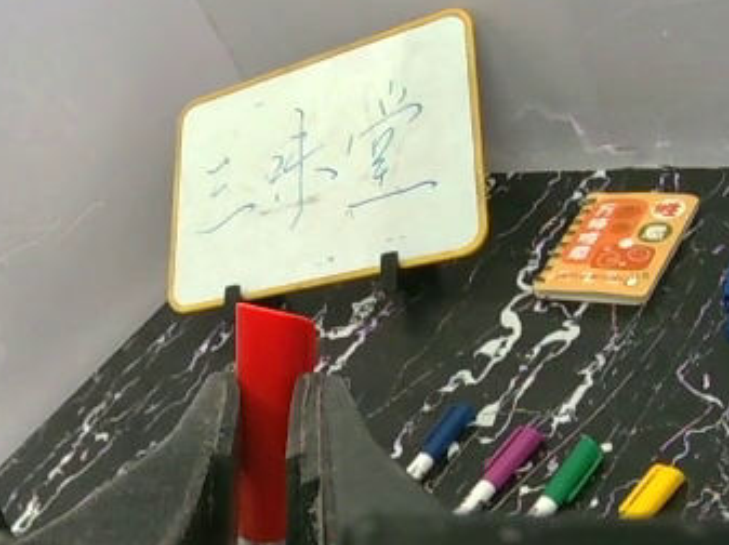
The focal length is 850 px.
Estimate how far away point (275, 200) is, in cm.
72.2
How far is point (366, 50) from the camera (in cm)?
71.5
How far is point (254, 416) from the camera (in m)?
0.14
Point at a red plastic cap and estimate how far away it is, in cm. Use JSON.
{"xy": [273, 340], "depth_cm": 14.3}
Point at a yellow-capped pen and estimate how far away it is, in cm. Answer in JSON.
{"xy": [663, 481], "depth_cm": 40.4}
